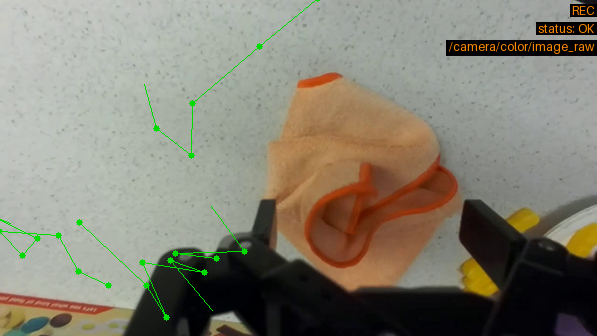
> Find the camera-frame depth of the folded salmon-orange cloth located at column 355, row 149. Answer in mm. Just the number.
244
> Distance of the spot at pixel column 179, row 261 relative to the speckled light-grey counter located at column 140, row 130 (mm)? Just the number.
183
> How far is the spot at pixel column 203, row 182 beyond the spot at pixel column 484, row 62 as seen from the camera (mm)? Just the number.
40
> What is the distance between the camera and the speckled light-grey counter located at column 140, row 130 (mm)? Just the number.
258
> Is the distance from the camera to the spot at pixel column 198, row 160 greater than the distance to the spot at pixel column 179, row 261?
Yes
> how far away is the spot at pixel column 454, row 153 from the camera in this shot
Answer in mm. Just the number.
267
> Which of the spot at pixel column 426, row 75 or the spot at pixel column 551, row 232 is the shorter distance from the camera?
spot at pixel column 426, row 75
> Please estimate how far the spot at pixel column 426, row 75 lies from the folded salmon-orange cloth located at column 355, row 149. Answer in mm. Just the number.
72
